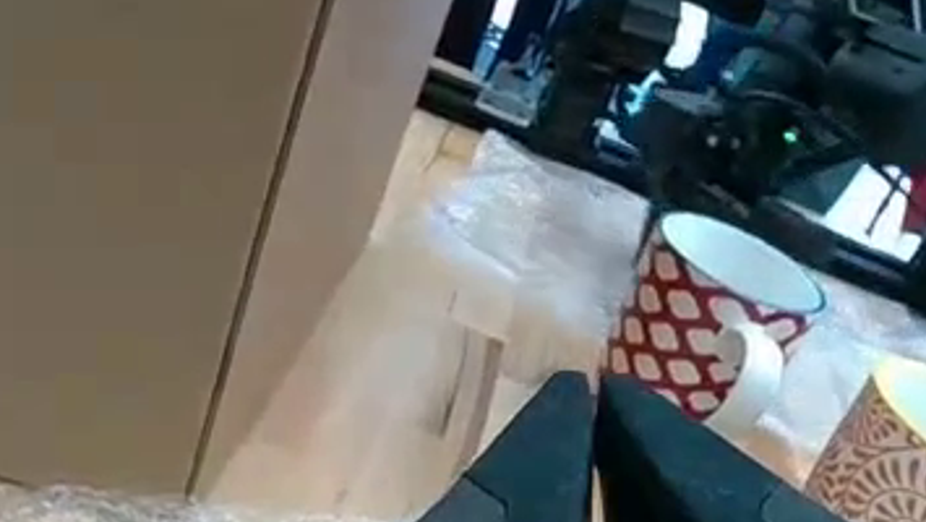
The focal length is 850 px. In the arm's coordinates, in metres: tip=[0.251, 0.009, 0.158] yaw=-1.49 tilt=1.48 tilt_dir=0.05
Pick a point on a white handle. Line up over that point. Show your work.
White handle: pixel (742, 348)
Spot straight below the gripper: below the picture
Error right in the picture ~ 0.115 m
Error up in the picture ~ 0.207 m
Picture right, in the arm's axes = (cos(yaw), sin(yaw)) = (cos(-1.49), sin(-1.49)) = (0.081, -0.997)
Picture up, in the arm's axes = (-sin(yaw), cos(yaw)) = (0.997, 0.081)
Move = error right * picture right + error up * picture up = 0.115 * (0.081, -0.997) + 0.207 * (0.997, 0.081) = (0.216, -0.098) m
Target = tip + move = (0.251, 0.009) + (0.216, -0.098) = (0.467, -0.089) m
Length of the move = sqrt(0.216**2 + (-0.098)**2) = 0.237 m
Lined up before moving (within 0.02 m)? 0.237 >= 0.02, so no
